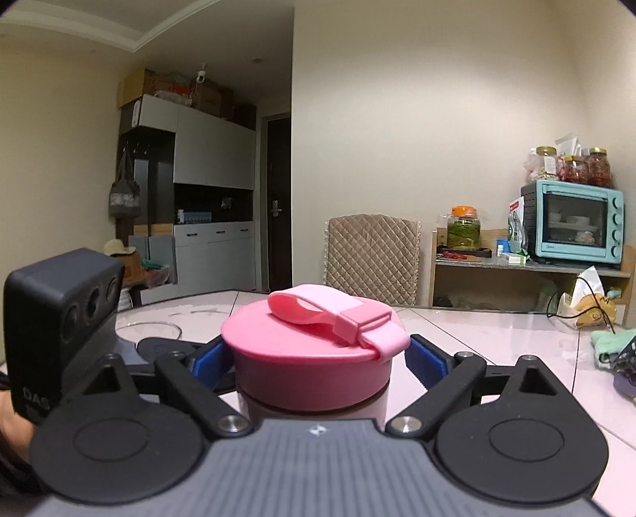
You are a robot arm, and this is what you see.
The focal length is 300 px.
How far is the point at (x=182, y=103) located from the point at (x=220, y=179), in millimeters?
Best guess: 842 mm.
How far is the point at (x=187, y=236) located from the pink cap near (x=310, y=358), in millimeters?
Best guess: 2525 mm.
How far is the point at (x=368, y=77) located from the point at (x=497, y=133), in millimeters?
Best guess: 695 mm.
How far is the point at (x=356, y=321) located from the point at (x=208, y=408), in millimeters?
Best guess: 69 mm.
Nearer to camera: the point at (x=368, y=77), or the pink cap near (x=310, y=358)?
The pink cap near (x=310, y=358).
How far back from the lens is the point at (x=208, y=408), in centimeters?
The point at (x=208, y=408) sits about 6.2 cm away.
